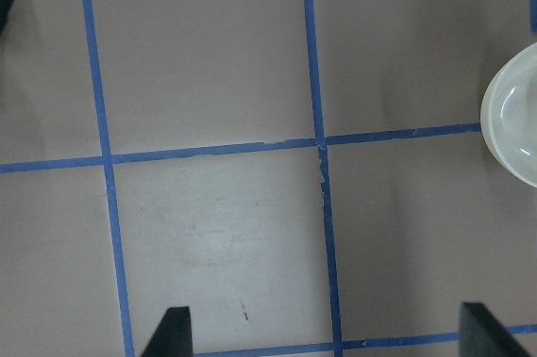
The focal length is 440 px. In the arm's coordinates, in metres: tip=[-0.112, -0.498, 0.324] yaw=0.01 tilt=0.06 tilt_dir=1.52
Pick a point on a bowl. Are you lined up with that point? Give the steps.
Bowl: at (534, 107)
Spot straight below the gripper: (301, 192)
Gap right in the image ≈ 0.258 m
Gap up in the image ≈ 0.089 m
Image right, in the arm's axes = (cos(yaw), sin(yaw)) = (cos(0.01), sin(0.01)) = (1.000, 0.010)
Image up, in the arm's axes = (-sin(yaw), cos(yaw)) = (-0.010, 1.000)
Move = gap right * image right + gap up * image up = 0.258 * (1.000, 0.010) + 0.089 * (-0.010, 1.000) = (0.257, 0.092) m
Goal = tip + move = (-0.112, -0.498) + (0.257, 0.092) = (0.145, -0.406) m
Length of the move = sqrt(0.257^2 + 0.092^2) = 0.273 m
Lined up (within 0.02 m)? 0.273 >= 0.02, so no
